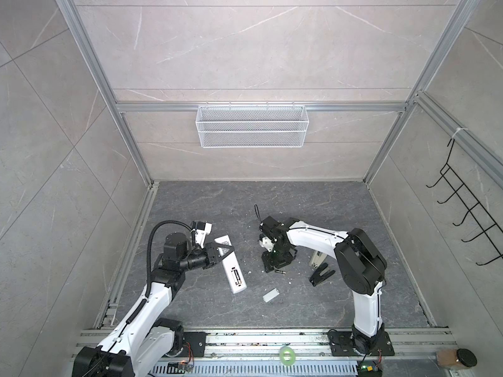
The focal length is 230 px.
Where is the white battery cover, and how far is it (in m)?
(269, 295), 0.849 m
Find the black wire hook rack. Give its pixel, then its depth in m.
(490, 230), 0.642 m
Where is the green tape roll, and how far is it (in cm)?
(287, 348), 74.5 cm
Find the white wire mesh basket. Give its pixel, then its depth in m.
(213, 130), 0.952 m
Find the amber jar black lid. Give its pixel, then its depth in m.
(454, 359), 0.667 m
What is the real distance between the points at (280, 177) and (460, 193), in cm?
72.8
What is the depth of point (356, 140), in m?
1.081
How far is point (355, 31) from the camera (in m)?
0.748
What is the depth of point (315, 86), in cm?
88.7
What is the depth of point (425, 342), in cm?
76.5
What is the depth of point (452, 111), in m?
0.765
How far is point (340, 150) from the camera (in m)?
1.122
